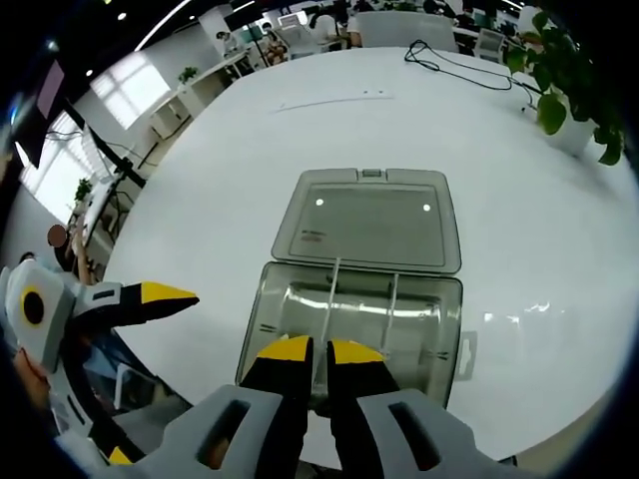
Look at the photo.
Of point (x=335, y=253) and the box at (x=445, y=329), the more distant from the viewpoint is point (x=335, y=253).
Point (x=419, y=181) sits 7.7in from the camera.
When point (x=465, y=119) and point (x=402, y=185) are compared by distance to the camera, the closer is point (x=402, y=185).
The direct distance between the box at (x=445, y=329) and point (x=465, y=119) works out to 13.8in.
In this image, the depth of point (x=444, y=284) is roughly 5.4in.
